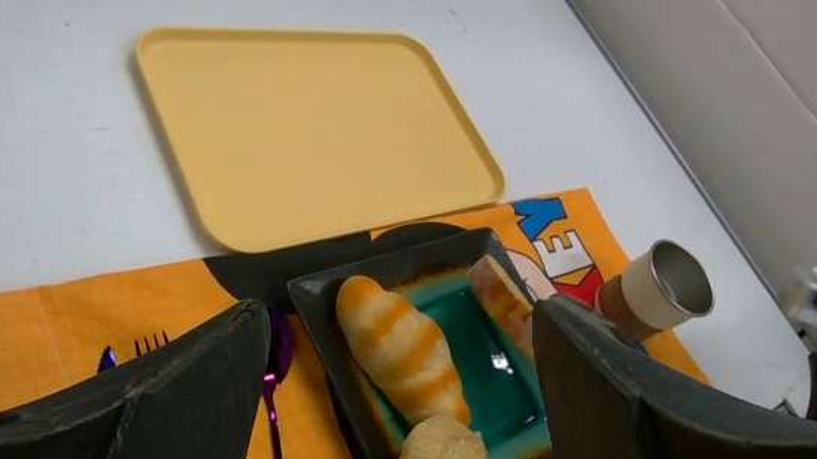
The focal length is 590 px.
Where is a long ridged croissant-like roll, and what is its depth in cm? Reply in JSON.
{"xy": [397, 343], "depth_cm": 38.9}
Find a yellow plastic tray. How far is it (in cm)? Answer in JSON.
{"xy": [307, 134], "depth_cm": 50.3}
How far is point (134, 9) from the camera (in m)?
0.485
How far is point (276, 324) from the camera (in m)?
0.382
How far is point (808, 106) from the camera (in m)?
0.732
